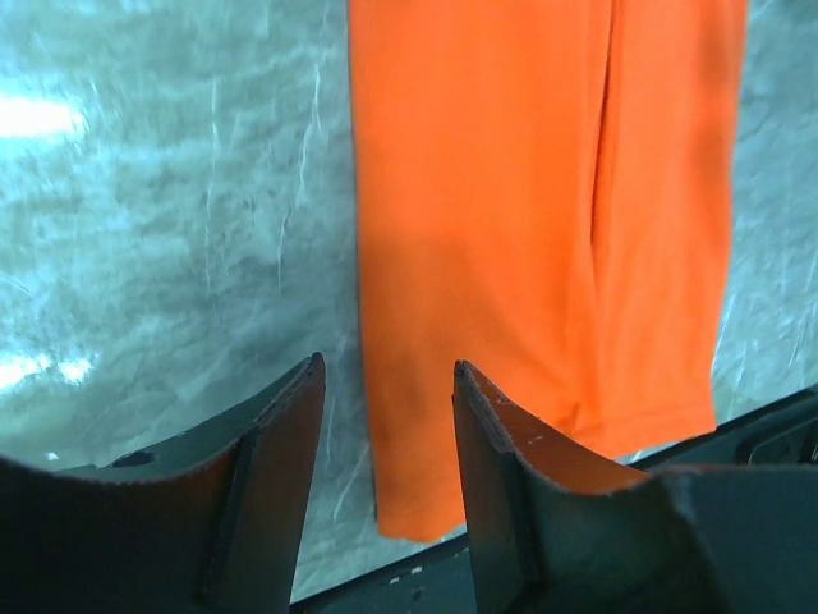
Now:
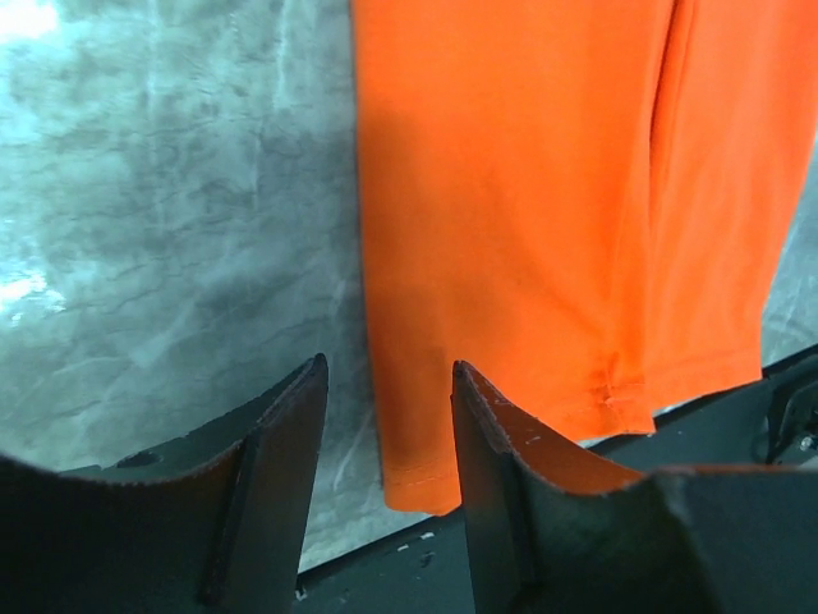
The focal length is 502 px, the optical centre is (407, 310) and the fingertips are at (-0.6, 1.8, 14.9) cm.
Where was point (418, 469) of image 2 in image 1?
[408, 500]
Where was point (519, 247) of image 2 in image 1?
[487, 310]
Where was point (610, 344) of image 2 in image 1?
[572, 394]
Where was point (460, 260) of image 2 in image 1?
[439, 319]
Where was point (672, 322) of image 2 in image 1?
[627, 378]
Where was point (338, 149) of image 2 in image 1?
[342, 233]
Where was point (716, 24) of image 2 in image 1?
[636, 140]
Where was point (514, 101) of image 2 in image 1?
[478, 197]
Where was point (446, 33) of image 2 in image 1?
[424, 150]
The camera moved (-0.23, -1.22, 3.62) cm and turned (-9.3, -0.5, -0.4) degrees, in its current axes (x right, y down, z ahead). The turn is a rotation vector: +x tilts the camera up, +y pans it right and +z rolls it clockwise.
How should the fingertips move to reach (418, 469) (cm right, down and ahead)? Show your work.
Same point in image 1: (408, 500)
Lens distortion: small
Corrected for the turn = (408, 500) rotated by (9.3, 0.5, 0.4) degrees = (411, 412)
Shift in y = 412 − 469 = -57 px
Pixels from centre = 412 − 310 = 102 px
Depth = (focal length × move down − pixels from centre × move ahead) / shift = (502 × (-1.22) − 102 × 3.62) / (-57) = (-612.44 − 369.24) / (-57) = -981.68 / (-57) = 17.2 cm
Right of the camera = (x − centre x) × depth / focal length = (418 − 407) × 17.2 / 502 = 0.4 cm
Down from the camera = (y − centre y) × depth / focal length = (469 − 310) × 17.2 / 502 = 5.4 cm
From the fingertips = (right, down, depth) − fingertips = (0.4, 5.4, 17.2) − (-0.6, 1.8, 14.9) = (1.0, 3.6, 2.3) cm
Would closing now pinch that exact spot? no
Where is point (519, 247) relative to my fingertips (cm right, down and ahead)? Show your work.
Same point in image 1: (487, 310)
Lens distortion: small
Corrected for the turn = (487, 310) rotated by (9.3, 0.5, 0.4) degrees = (493, 228)
Shift in x = 493 − 519 = -26 px
Pixels from centre = 493 − 407 = 86 px
Depth = (focal length × move right − pixels from centre × move ahead) / shift = (502 × (-0.23) − 86 × 3.62) / (-26) = (-115.46 − 311.32) / (-26) = -426.78 / (-26) = 16.4 cm
Right of the camera = (x − centre x) × depth / focal length = (519 − 407) × 16.4 / 502 = 3.7 cm
Down from the camera = (y − centre y) × depth / focal length = (247 − 310) × 16.4 / 502 = -2.1 cm
From the fingertips = (right, down, depth) − fingertips = (3.7, -2.1, 16.4) − (-0.6, 1.8, 14.9) = (4.3, -3.9, 1.5) cm
Would closing now pinch that exact spot? no
